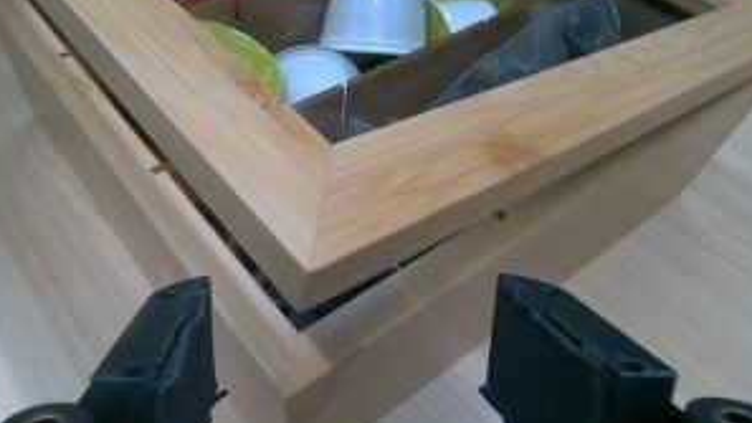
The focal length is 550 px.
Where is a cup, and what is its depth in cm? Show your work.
Position in the image: (376, 16)
Edges: (327, 13), (424, 13)
Span in pixels = 424 − 327 = 97 px
Physical span ≈ 4.0 cm
Depth = focal length × physical span ÷ span in pixels = 550 × 4.0 ÷ 97 = 22.7 cm
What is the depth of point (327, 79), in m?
0.209
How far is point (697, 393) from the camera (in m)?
0.203
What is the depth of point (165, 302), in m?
0.091
